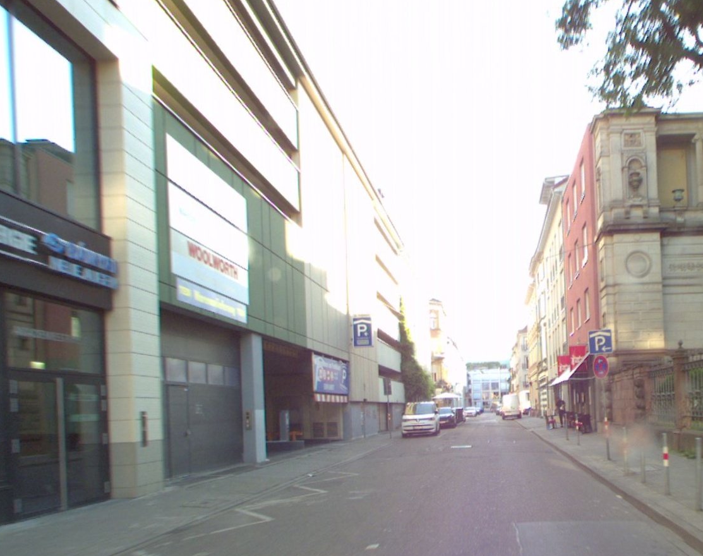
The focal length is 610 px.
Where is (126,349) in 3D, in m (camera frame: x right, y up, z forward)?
(-4.17, -1.46, 12.90)

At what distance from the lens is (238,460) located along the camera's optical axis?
18597 millimetres

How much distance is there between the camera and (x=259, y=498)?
1186cm

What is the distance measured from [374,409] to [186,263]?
75.3 ft

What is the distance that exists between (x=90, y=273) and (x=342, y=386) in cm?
1860

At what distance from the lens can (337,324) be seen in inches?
1169

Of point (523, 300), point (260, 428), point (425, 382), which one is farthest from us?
point (523, 300)

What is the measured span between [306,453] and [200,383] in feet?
19.7

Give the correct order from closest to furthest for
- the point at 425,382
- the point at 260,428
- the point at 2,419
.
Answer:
1. the point at 2,419
2. the point at 260,428
3. the point at 425,382

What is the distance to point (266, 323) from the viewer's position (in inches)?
819

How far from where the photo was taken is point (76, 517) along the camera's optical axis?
1014 centimetres

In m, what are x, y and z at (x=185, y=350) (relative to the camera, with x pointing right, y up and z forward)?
(-4.01, -1.89, 16.56)

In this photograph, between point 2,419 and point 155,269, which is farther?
point 155,269

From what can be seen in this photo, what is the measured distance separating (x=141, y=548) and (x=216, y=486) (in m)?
5.41

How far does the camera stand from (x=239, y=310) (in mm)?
18723

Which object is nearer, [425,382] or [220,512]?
[220,512]

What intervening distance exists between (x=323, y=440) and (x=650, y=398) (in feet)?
52.8

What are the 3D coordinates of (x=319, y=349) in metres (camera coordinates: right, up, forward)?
(-1.20, -2.99, 26.35)

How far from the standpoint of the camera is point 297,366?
30.7 meters

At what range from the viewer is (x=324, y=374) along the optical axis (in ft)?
89.0

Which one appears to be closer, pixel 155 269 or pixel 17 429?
pixel 17 429

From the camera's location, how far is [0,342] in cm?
1047

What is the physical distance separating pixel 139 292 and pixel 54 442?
10.9ft
